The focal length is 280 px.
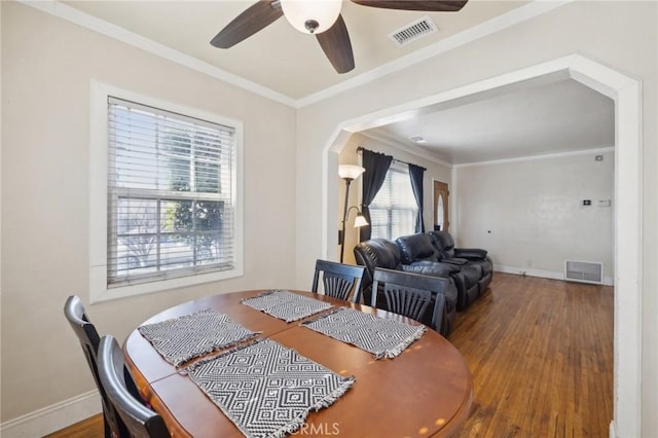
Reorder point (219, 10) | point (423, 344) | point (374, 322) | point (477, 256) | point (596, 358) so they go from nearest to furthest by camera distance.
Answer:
point (423, 344) < point (374, 322) < point (219, 10) < point (596, 358) < point (477, 256)

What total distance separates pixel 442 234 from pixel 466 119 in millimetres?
2477

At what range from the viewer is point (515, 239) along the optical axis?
6.30 meters

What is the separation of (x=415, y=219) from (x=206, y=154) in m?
4.28

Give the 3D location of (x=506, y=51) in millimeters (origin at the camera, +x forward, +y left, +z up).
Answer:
(1826, -1169, 1101)

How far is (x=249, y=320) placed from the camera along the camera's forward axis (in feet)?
4.83

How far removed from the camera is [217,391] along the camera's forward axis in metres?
0.87

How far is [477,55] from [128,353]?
265 cm

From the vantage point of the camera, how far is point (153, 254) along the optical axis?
84.9 inches

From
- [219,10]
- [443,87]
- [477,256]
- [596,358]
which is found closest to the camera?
[219,10]

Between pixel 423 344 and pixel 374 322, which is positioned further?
pixel 374 322

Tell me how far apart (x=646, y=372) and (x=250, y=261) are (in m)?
2.76

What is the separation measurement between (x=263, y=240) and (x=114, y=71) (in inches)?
69.7

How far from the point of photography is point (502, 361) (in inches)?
101

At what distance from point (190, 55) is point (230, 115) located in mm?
540

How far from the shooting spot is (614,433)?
151 centimetres

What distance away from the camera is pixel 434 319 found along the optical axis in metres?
1.46

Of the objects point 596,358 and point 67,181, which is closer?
point 67,181

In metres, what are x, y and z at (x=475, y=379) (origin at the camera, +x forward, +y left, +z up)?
(2.28, -1.21, -1.33)

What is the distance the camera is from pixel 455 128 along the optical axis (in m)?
4.12

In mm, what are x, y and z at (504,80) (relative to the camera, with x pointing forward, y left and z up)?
(1826, -1155, 911)

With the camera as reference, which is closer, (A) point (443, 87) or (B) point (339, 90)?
(A) point (443, 87)

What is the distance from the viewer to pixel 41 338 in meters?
1.69
